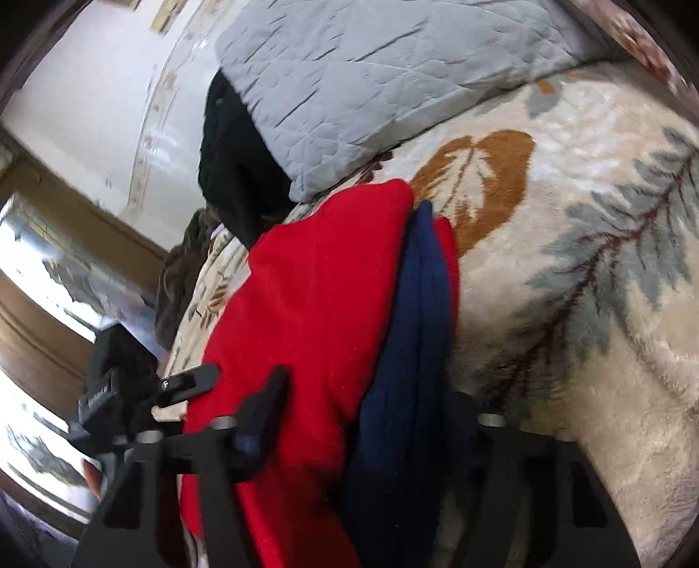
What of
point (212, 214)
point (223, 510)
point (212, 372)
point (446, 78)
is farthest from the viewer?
point (212, 214)

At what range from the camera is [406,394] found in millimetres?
95

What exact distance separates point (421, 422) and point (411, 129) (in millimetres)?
262

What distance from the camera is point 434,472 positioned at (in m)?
0.081

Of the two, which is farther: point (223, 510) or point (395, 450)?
point (395, 450)

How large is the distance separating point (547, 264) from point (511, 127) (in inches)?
4.90

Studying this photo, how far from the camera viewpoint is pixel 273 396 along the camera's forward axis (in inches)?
3.58

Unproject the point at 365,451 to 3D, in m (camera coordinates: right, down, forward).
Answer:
(0.004, 0.054, 0.085)

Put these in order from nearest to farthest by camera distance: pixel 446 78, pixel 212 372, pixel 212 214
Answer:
pixel 212 372
pixel 446 78
pixel 212 214

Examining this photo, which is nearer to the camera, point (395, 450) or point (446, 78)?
point (395, 450)

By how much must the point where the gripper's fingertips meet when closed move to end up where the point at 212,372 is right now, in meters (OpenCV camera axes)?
(-0.090, 0.009, 0.018)

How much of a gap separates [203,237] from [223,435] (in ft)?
2.500

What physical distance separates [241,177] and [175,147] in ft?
2.289

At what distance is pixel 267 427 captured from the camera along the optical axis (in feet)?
0.255

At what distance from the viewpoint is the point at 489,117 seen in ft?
0.550

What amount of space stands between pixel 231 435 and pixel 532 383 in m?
0.107

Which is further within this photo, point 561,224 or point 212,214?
point 212,214

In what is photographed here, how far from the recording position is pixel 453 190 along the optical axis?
0.162 meters

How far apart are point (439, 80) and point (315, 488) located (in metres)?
0.301

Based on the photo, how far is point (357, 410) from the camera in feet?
0.316

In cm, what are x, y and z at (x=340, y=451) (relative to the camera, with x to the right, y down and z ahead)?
(-0.5, 5.4, 8.4)

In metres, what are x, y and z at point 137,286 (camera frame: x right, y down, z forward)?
(-1.026, -0.057, 0.967)

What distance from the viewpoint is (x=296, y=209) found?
0.404 m

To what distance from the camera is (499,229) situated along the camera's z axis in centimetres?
12.5

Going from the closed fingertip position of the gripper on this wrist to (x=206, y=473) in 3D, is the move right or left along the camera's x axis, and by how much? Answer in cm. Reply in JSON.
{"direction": "left", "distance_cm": 4.0}

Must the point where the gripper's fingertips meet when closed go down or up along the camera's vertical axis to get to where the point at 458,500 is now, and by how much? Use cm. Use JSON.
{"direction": "down", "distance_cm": 4.0}

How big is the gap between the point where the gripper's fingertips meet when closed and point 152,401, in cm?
13.7
